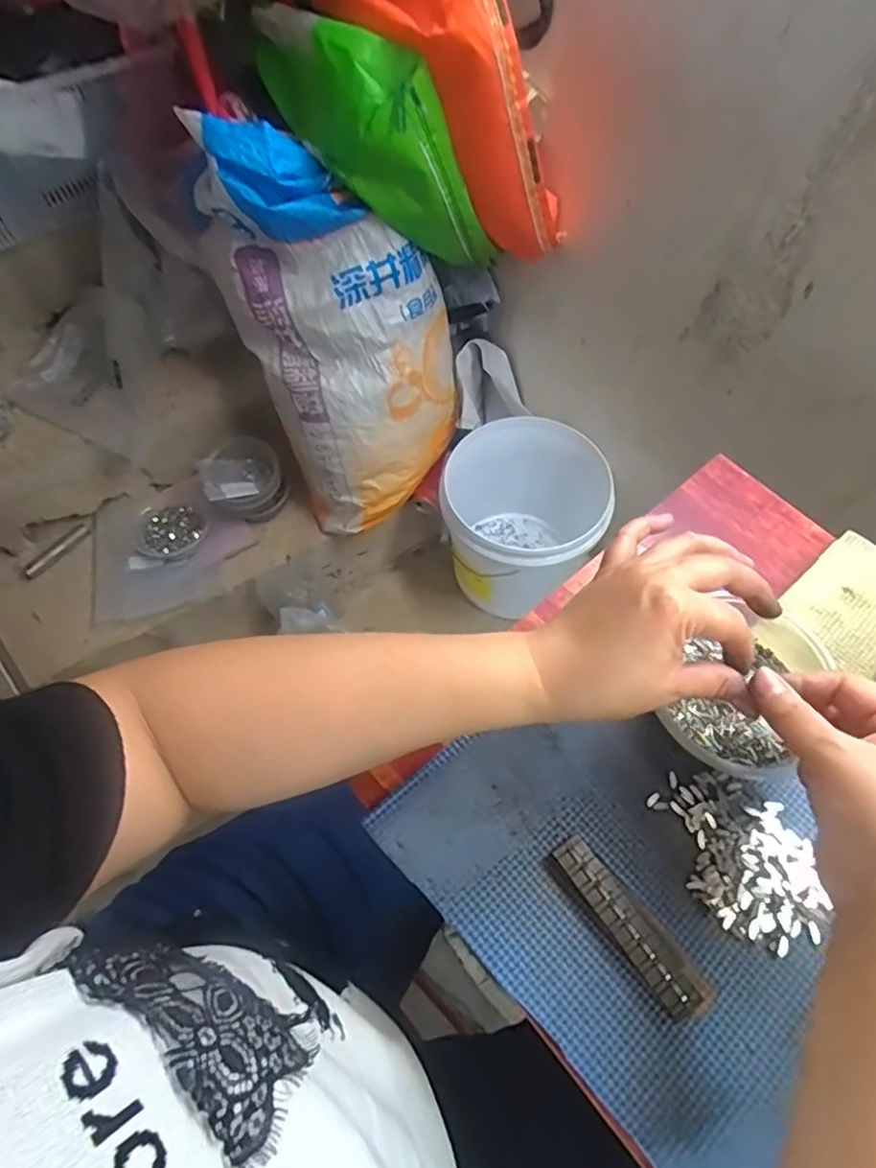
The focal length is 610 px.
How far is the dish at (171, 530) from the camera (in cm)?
100.1
